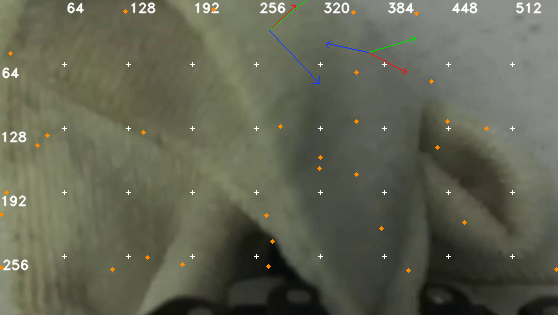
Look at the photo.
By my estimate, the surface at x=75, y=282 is 0.161 meters from the camera.
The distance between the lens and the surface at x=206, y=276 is 0.147 meters.
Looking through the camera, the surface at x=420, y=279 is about 0.139 meters away.
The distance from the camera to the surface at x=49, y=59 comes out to 0.150 meters.
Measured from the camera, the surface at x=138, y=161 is 0.155 meters away.
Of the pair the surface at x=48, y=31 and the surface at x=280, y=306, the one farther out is the surface at x=48, y=31.
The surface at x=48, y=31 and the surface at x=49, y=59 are 0.006 meters apart.
